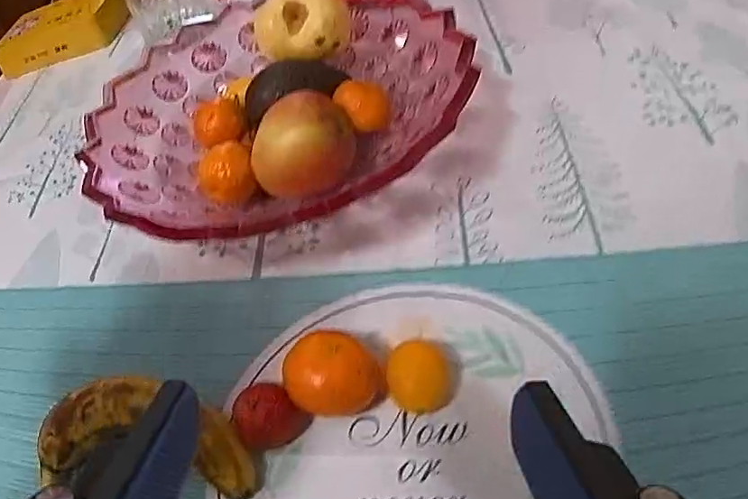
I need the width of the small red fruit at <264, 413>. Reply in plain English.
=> Side to side, the width of the small red fruit at <264, 413> is about 3.4 centimeters.
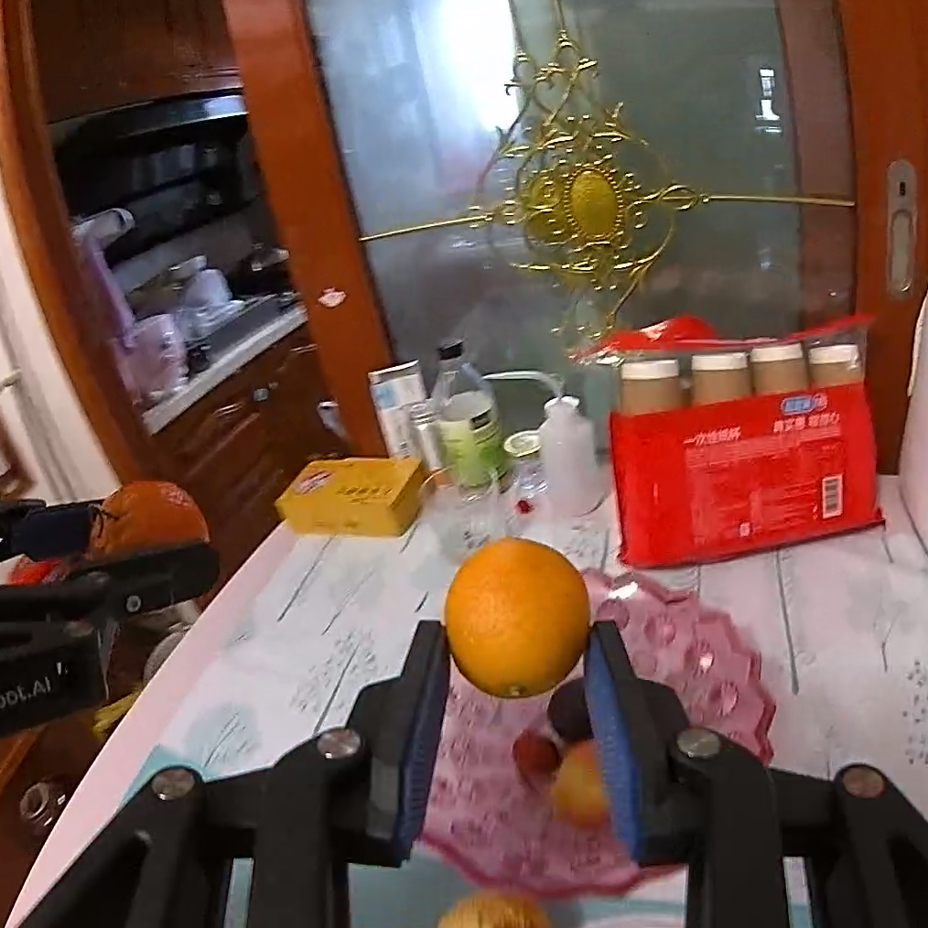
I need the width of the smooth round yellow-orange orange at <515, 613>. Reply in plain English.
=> Side to side, the width of the smooth round yellow-orange orange at <515, 613> is about 3.0 centimeters.
